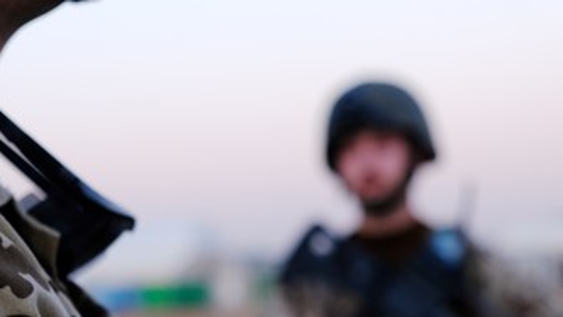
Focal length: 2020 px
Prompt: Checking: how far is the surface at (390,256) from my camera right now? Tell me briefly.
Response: Close to 4.53 metres.

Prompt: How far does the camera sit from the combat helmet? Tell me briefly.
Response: 4.45 metres.

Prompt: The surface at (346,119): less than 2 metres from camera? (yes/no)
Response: no

